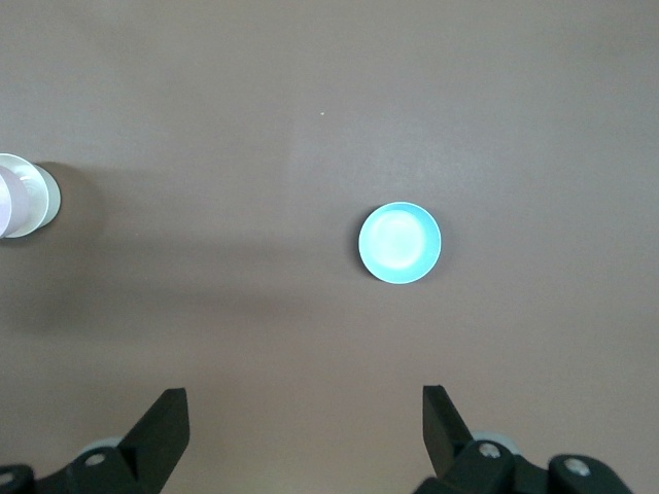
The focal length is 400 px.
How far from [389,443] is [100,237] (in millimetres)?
574

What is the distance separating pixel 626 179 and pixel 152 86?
725 millimetres

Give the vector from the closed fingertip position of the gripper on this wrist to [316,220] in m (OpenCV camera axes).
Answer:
(-0.013, -0.103, 0.449)

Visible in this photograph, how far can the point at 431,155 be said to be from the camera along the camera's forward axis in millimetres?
598

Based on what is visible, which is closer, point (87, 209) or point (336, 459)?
point (87, 209)

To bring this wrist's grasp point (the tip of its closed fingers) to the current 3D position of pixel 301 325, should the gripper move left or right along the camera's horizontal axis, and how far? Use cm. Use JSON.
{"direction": "left", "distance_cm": 3.8}

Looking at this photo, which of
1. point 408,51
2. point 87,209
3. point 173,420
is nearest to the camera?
point 173,420

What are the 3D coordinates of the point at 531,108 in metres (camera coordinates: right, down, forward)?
(0.296, -0.208, 0.585)

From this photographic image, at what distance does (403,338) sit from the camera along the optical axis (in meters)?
0.636

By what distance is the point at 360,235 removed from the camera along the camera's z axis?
58.7cm

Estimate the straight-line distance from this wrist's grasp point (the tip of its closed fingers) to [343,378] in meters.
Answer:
0.506

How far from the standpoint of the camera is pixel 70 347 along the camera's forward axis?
2.120ft

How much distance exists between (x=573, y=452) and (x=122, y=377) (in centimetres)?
75.9

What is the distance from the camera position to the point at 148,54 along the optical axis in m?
0.582

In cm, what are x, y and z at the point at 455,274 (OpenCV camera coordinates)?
(19.2, 4.0, 62.1)

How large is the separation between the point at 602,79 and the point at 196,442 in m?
0.853

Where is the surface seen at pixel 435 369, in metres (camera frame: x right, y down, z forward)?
(0.166, 0.196, 0.641)

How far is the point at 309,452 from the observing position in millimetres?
665

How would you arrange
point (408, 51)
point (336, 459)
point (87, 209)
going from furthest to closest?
point (336, 459), point (87, 209), point (408, 51)

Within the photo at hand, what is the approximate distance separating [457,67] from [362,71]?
0.455 feet

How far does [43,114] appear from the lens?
0.595 m

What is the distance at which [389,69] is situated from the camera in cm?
58.1

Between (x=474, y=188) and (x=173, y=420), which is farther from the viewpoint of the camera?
(x=474, y=188)

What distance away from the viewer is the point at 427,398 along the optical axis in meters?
0.143

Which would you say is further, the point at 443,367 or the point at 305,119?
the point at 443,367

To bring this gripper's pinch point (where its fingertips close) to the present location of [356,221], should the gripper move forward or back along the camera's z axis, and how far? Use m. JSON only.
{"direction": "forward", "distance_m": 0.449}

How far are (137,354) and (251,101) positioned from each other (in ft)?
1.452
